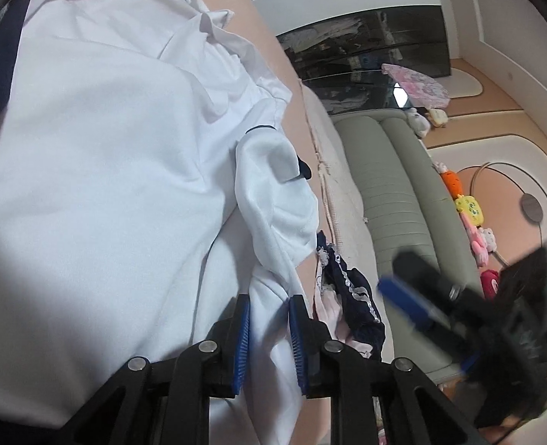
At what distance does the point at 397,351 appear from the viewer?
2.302 ft

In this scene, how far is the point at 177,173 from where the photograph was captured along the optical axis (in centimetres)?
11.4

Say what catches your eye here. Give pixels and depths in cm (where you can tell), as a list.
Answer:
- pink bed [268, 39]
- white T-shirt [100, 169]: 7.5 cm
- grey-green sofa [387, 192]: 108.9 cm

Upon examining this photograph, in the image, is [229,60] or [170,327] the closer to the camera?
[170,327]

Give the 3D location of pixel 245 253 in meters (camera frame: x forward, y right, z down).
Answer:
(0.140, -0.017, 0.018)

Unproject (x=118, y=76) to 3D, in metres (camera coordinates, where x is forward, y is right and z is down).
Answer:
(0.081, -0.075, -0.074)

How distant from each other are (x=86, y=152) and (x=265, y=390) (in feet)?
0.45

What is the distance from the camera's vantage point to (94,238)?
0.07 meters

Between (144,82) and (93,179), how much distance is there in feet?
0.20

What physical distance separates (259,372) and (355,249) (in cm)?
61.4

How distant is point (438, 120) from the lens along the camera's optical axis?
1349mm

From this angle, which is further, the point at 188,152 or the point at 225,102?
the point at 225,102

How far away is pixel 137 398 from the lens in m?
0.05

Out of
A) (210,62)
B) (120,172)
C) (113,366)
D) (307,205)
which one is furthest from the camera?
(210,62)

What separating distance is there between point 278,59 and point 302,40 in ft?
4.65

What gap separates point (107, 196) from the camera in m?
0.08

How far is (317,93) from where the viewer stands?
2206 millimetres

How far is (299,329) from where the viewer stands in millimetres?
92
